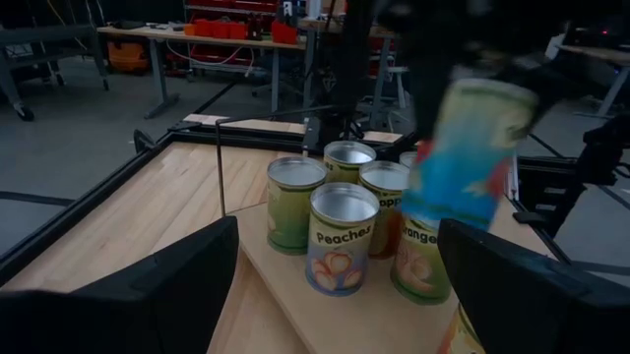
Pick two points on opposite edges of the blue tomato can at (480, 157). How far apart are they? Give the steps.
Physical span ≈ 4.9 cm
Edges: (433, 139), (507, 167)
Apparent span = √((507 − 433)² + (167 − 139)²) = 79 px
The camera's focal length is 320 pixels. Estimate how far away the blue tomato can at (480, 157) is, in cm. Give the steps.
Depth = focal length × physical span ÷ apparent span = 320 × 4.9 ÷ 79 = 19.8 cm
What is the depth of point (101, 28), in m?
3.123
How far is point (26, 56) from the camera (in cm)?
326.7
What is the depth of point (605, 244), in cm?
189.4
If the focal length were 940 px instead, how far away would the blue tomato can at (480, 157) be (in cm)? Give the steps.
Depth = focal length × physical span ÷ apparent span = 940 × 4.9 ÷ 79 = 58.3 cm
